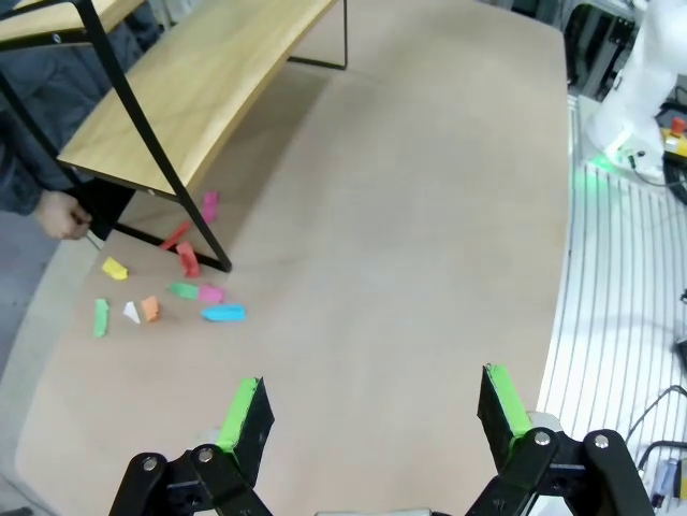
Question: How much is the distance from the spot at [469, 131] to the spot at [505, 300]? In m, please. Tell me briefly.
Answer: It's about 0.270 m.

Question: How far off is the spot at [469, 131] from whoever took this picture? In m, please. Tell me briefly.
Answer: Depth: 0.553 m.

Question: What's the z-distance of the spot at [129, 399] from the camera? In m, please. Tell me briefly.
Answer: Estimated at 0.394 m.

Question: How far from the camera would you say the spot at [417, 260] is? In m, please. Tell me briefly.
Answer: Around 0.465 m.

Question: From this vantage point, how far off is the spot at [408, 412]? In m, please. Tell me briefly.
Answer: The spot at [408, 412] sits about 0.393 m away.

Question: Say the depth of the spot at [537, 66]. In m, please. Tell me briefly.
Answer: That's 0.637 m.

